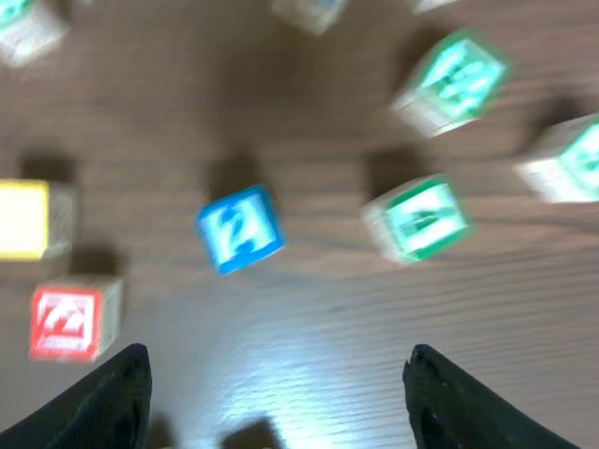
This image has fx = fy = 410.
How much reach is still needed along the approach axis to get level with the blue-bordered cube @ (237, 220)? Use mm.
Approximately 90 mm.
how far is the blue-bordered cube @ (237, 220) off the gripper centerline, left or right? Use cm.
1.6 cm to the left, approximately.
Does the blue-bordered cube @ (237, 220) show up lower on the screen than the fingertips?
No.
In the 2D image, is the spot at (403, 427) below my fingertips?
Yes.
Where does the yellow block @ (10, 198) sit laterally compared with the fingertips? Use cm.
Probably 11.3 cm to the left.
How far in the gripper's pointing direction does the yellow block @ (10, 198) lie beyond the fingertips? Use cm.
About 8.9 cm.
